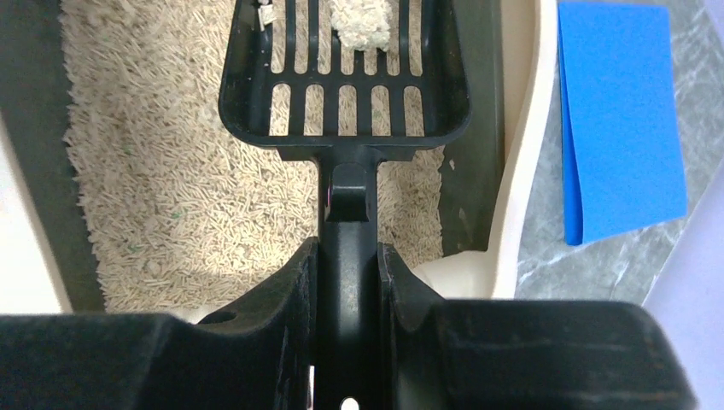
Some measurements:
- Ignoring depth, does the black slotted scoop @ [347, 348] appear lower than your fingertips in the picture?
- Yes.
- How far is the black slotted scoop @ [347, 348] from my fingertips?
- 43 mm.
